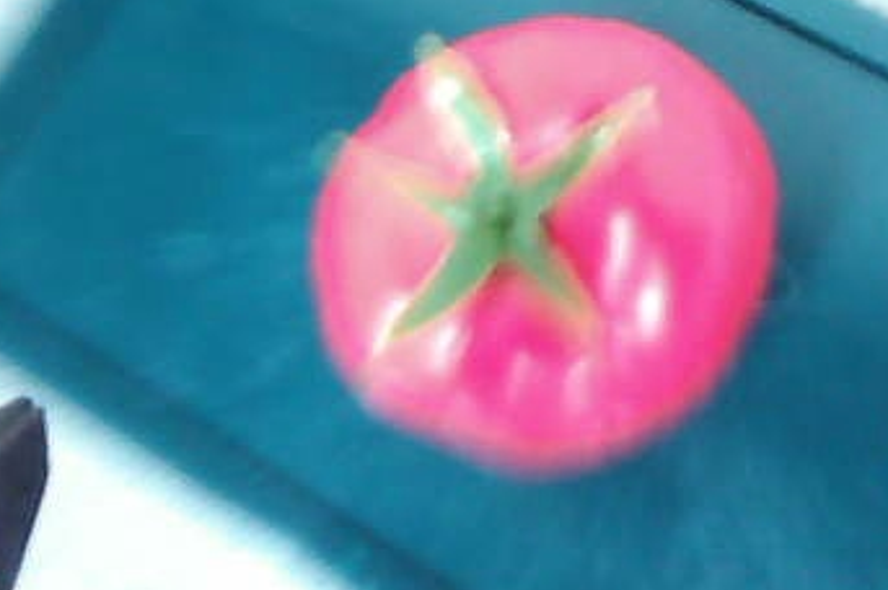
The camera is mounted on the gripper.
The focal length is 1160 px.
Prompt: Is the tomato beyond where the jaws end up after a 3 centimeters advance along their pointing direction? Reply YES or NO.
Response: YES

